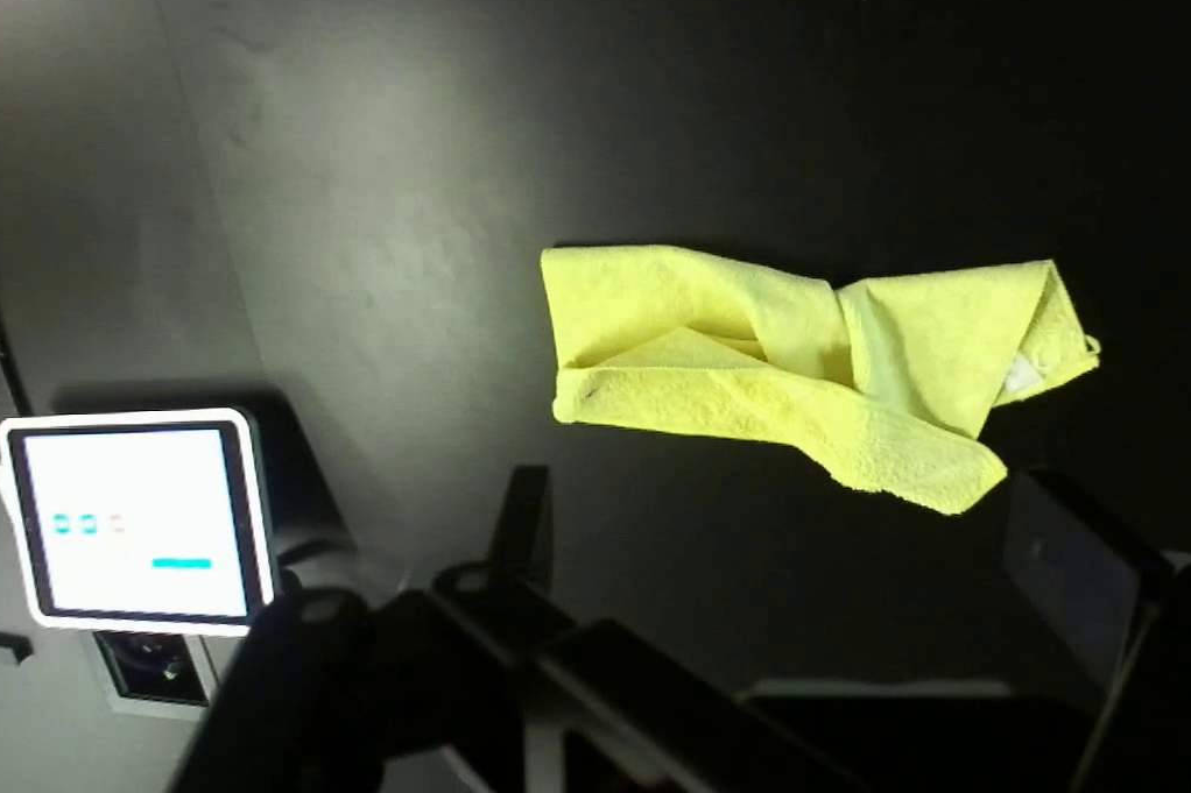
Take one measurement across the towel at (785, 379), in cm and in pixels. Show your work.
Actual span ≈ 32.4 cm
Endpoints: (557, 370), (1055, 390)
Apparent span = √((1055 − 557)² + (390 − 370)²) = 498 px
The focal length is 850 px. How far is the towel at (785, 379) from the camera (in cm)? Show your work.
Depth = focal length × actual span / apparent span = 850 × 32.4 / 498 = 55.3 cm
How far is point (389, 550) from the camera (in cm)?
76.0
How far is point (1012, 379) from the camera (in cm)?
52.6
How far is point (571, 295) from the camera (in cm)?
59.9
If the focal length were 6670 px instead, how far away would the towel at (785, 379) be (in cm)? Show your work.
Depth = focal length × actual span / apparent span = 6670 × 32.4 / 498 = 434.0 cm
